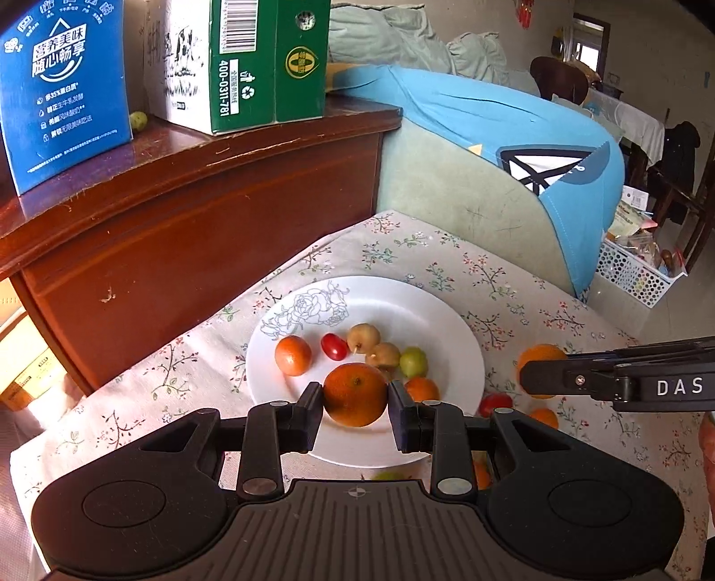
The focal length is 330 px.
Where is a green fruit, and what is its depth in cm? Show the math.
Location: (414, 362)
Edge pixels: (399, 363), (428, 363)
Size in the image = 428 - 399 = 29 px
Actual size ≈ 2.3 cm
Depth = focal length · actual size / size in the image = 330 · 2.3 / 29 = 26.2 cm
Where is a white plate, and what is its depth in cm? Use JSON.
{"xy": [416, 322], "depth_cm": 32.2}
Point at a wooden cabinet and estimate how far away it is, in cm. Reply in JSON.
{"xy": [201, 215], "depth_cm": 26.3}
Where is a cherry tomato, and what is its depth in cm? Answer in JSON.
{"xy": [334, 347], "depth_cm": 27.7}
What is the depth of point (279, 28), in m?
0.193
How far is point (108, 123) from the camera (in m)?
0.210
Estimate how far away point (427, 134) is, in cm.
38.9
